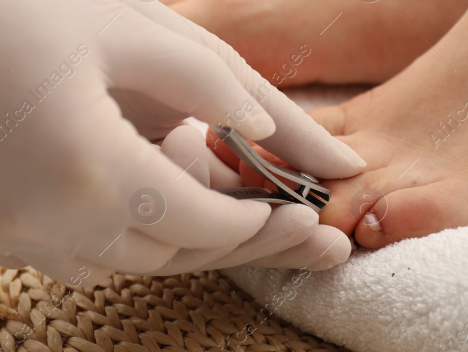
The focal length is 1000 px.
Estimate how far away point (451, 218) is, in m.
0.366
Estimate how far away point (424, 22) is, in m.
0.483
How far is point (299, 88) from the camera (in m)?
0.478
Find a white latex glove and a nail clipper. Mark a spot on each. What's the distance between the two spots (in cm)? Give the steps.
White latex glove: pixel (143, 112), depth ≈ 35.2 cm
Nail clipper: pixel (274, 176), depth ≈ 34.9 cm
Gap across the image ≈ 5.1 cm
Depth gap = 35.2 - 34.9 = 0.3 cm
Distance = sqrt(gap across the image^2 + depth gap^2) = sqrt(5.1^2 + 0.3^2) = 5.1 cm
